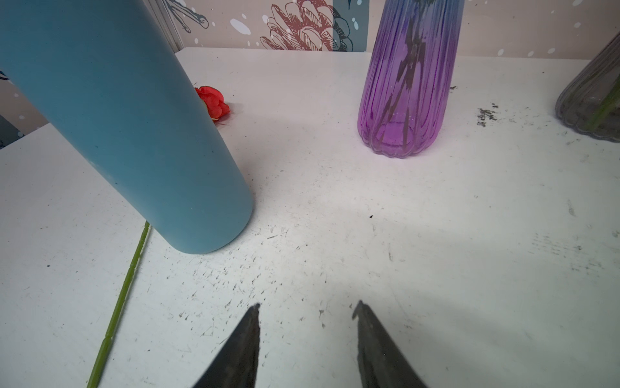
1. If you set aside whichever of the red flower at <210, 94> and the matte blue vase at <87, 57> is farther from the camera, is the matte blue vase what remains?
yes
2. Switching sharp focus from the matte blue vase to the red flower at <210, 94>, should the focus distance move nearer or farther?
farther
